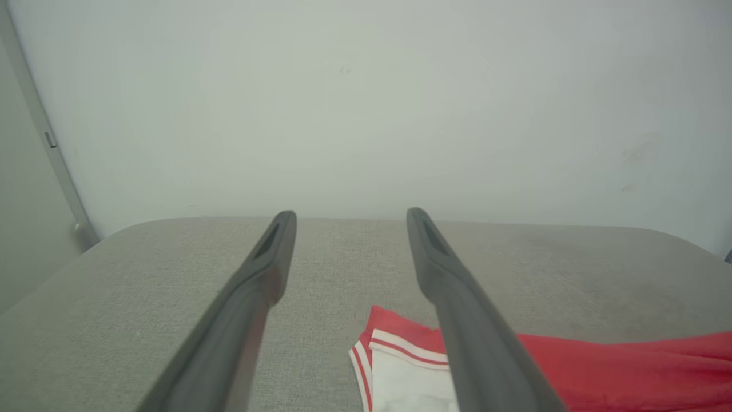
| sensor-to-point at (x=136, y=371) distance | 24.3 centimetres. |
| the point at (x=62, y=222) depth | 65.6 centimetres. |
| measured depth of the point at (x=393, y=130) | 64.2 centimetres. |
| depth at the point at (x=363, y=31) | 56.1 centimetres. |
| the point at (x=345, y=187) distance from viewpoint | 69.5 centimetres. |
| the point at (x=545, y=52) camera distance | 58.4 centimetres. |
